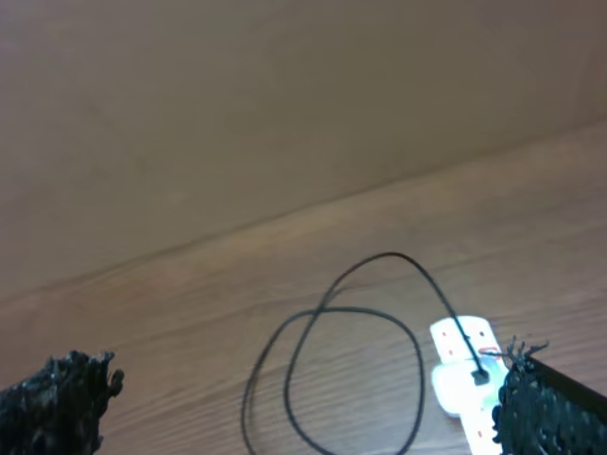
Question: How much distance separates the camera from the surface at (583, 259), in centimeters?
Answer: Around 49.7 centimeters

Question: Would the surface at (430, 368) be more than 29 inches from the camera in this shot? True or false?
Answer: False

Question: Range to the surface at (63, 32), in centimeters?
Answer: Around 44.9 centimeters

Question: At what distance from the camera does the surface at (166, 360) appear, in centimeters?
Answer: Around 62.2 centimeters

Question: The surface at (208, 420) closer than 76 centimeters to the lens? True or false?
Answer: True

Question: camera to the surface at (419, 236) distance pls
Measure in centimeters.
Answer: Around 59.5 centimeters

